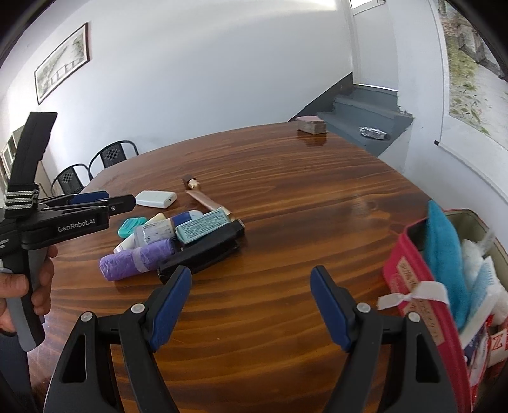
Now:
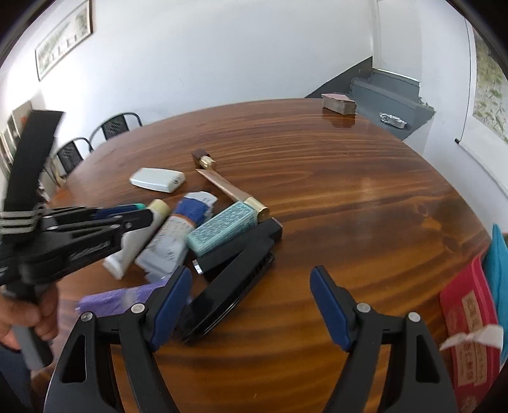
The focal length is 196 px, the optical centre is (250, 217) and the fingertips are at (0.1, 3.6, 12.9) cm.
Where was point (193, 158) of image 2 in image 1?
[183, 182]
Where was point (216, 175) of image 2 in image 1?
[200, 194]
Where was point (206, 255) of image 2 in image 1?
[188, 245]
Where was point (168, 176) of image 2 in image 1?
[164, 196]
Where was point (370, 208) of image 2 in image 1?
[318, 208]
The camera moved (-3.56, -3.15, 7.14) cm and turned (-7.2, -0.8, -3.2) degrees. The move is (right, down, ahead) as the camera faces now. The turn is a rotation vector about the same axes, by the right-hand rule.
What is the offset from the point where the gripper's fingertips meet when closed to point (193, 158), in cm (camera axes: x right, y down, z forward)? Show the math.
Match in image 1: (183, 182)
Lens distortion: small
With the camera's turn undone = (183, 182) rotated by (7.2, 0.8, 3.2) degrees = (187, 152)
Disparity in x = 187 − 193 = -6 px, too small to triangulate
Depth by eye ≈ 31.2 cm
Right of the camera ≈ -9.6 cm
Down from the camera ≈ -10.0 cm
Offset = (right, down, depth) − fingertips = (-9.6, -10.0, 31.2) − (0.1, 3.6, 12.9) = (-9.7, -13.6, 18.3) cm
Between the fingers? no
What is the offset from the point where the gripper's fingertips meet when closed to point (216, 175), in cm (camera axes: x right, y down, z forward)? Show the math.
Match in image 1: (200, 194)
Lens distortion: too large to triangulate
Depth by eye ≈ 24.9 cm
Right of the camera = (x − centre x) × depth ÷ focal length = (216 − 250) × 24.9 ÷ 196 = -4.3 cm
Down from the camera = (y − centre y) × depth ÷ focal length = (175 − 217) × 24.9 ÷ 196 = -5.3 cm
Offset = (right, down, depth) − fingertips = (-4.3, -5.3, 24.9) − (0.1, 3.6, 12.9) = (-4.4, -8.9, 12.0) cm
Between the fingers? no
